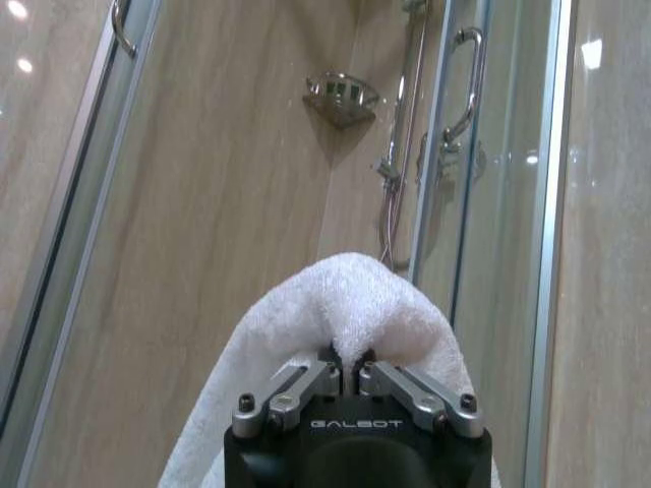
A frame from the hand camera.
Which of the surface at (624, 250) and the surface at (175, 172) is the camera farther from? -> The surface at (175, 172).
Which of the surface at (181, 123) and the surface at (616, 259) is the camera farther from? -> The surface at (181, 123).
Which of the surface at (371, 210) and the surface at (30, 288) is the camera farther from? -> The surface at (371, 210).
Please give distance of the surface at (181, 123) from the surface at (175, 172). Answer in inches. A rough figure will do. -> About 5 inches.
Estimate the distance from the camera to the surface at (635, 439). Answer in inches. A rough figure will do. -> About 23 inches.
